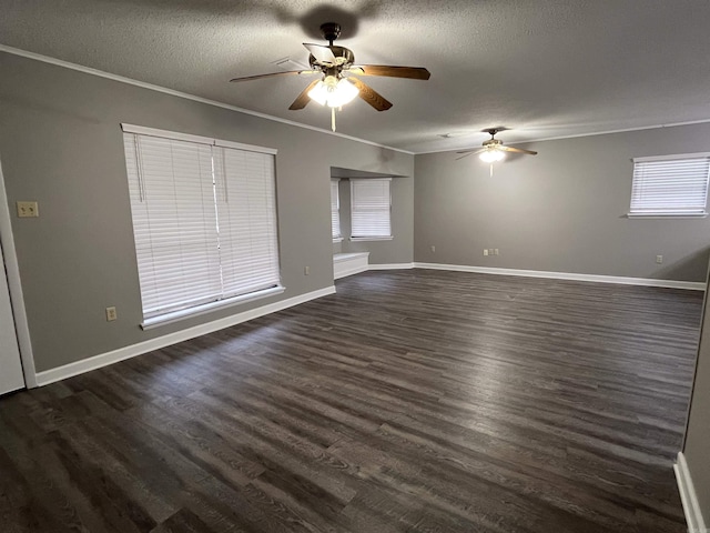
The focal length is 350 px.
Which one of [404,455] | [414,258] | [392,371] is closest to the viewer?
[404,455]

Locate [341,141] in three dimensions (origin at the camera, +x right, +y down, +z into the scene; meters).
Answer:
(-0.22, -2.02, 5.60)

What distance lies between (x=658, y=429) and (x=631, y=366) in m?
0.95

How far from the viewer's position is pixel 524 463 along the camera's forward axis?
183cm

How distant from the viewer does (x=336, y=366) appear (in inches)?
119

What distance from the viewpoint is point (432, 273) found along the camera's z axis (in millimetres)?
7211

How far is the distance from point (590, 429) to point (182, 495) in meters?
2.31

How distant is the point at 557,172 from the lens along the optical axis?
6.21 m

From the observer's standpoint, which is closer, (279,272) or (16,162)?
(16,162)

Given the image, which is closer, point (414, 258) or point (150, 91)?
point (150, 91)

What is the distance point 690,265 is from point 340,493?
258 inches

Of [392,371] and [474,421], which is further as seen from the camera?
[392,371]

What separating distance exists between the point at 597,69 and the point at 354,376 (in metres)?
3.32

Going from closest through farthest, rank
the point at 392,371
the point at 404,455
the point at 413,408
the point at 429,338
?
the point at 404,455, the point at 413,408, the point at 392,371, the point at 429,338

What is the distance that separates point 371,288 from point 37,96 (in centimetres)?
465

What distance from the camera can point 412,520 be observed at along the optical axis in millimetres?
1512

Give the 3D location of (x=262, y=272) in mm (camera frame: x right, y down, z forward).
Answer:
(-1230, 81, 4602)

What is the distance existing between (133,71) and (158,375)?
2.59m

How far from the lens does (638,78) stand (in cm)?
319

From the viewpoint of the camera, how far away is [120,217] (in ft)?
10.4

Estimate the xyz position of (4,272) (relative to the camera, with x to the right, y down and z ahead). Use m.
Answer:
(-2.59, 0.05, 2.56)

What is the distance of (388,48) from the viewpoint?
259 centimetres

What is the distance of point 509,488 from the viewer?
168cm
